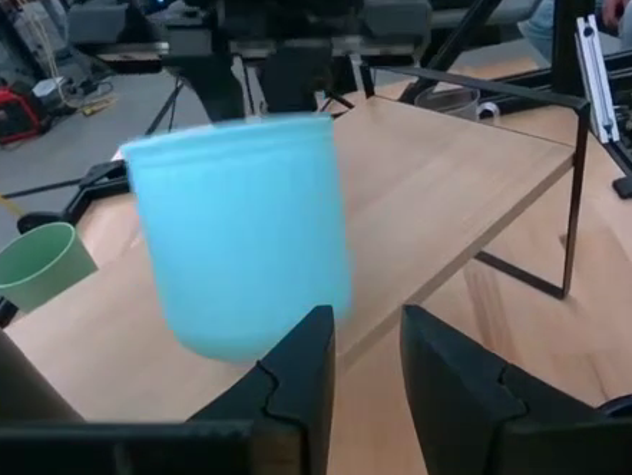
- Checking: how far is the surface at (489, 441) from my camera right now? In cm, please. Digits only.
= 6.1
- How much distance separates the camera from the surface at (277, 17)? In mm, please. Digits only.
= 235
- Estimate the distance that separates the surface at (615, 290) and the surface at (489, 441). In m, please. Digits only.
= 0.392
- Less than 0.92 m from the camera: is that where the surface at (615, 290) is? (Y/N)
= Y
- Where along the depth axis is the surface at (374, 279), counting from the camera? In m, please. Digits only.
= 0.259
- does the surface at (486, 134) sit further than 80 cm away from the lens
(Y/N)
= N
